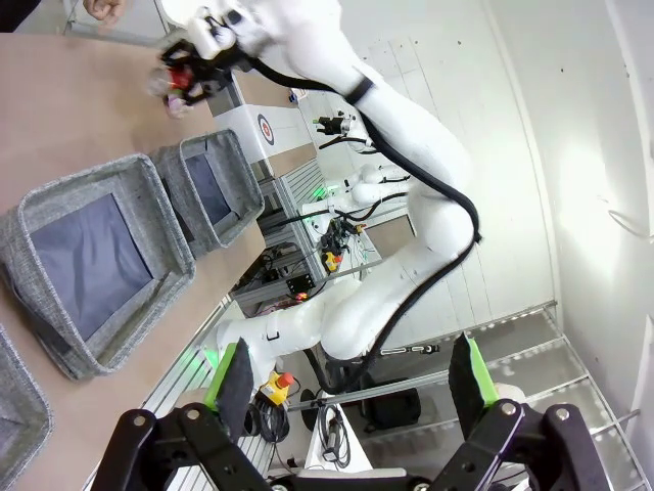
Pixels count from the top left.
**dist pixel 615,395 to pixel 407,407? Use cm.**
190.0 cm.

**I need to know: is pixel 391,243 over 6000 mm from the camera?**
Nope.

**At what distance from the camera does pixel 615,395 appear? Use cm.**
235.3 cm.

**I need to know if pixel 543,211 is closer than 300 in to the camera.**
Yep.

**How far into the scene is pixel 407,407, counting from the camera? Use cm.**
281.2 cm.

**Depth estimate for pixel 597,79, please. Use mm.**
1648 mm.

